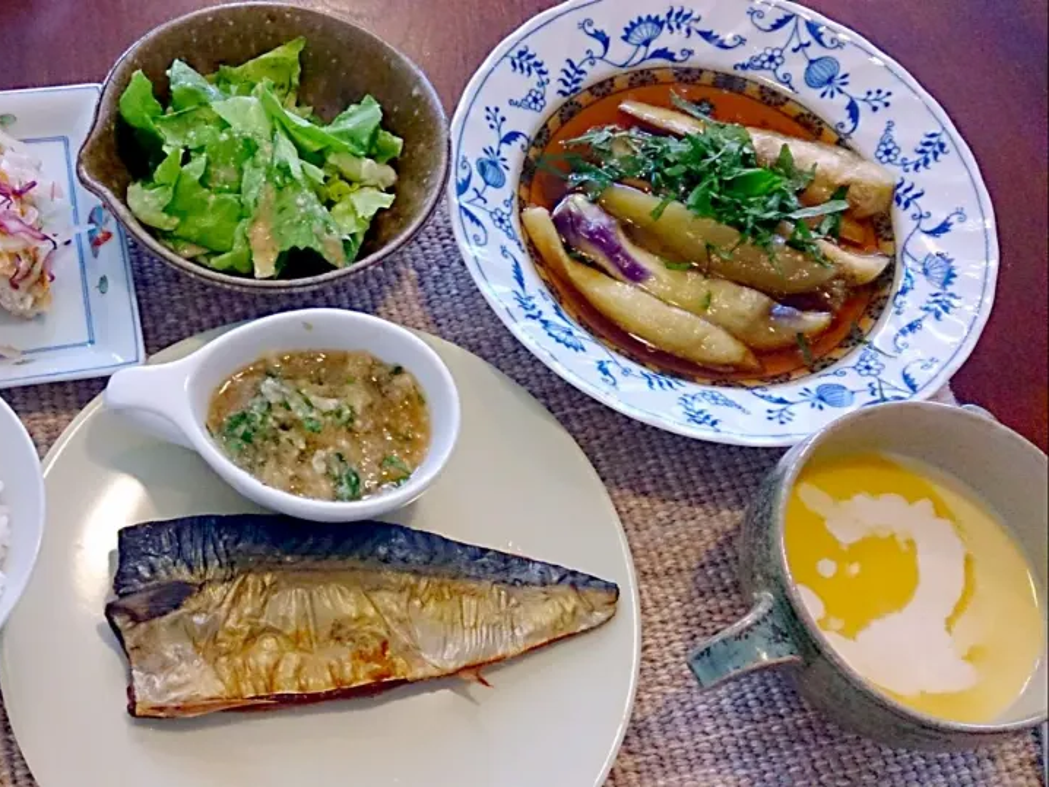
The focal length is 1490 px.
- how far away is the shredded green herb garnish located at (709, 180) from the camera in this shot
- 60 centimeters
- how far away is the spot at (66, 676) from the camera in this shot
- 50 centimeters
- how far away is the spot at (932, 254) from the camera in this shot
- 60 centimeters
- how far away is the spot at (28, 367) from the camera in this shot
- 56 centimeters
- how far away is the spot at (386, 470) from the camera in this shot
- 53 centimeters
